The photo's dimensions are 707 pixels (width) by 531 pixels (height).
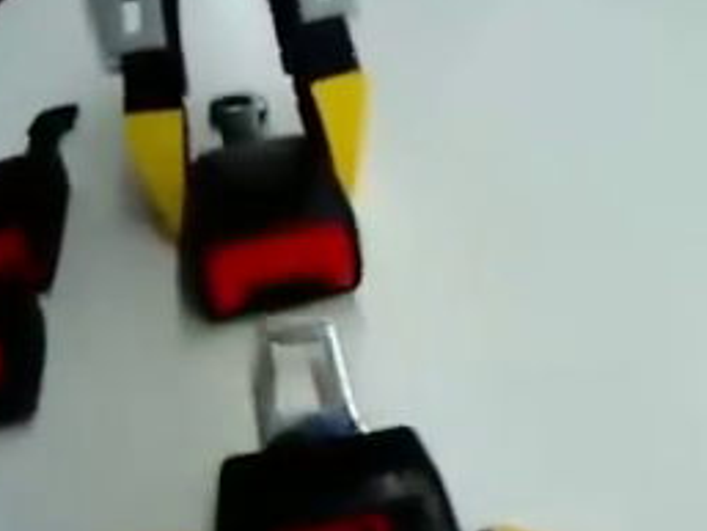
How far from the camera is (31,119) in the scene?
29.2 cm

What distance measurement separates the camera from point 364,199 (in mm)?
220

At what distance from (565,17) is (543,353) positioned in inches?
12.97

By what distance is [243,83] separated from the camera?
0.303 m

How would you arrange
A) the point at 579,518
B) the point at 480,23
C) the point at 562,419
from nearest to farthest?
the point at 579,518 → the point at 562,419 → the point at 480,23

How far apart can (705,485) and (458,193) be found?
0.456ft

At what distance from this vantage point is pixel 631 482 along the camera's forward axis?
0.131 meters

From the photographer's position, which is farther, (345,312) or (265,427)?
(345,312)

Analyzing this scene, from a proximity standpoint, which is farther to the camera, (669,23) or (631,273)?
(669,23)

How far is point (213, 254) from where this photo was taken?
0.155 m

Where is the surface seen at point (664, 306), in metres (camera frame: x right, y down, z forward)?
(0.105, 0.013, 0.176)

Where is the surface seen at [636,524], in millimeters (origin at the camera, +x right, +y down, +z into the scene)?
(71, 63, 122)

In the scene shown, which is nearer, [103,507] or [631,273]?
[103,507]

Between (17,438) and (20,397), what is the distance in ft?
0.048

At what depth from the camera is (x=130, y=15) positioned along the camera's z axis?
0.576 feet

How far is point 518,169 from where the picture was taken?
0.234 metres

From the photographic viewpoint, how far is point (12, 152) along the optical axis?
0.265m

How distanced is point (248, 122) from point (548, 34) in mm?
235

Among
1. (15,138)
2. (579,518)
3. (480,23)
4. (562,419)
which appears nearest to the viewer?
(579,518)

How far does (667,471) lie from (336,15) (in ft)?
0.590

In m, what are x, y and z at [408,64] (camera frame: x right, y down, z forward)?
(0.032, -0.114, 0.315)

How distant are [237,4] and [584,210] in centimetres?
33.0

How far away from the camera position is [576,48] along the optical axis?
0.343 metres
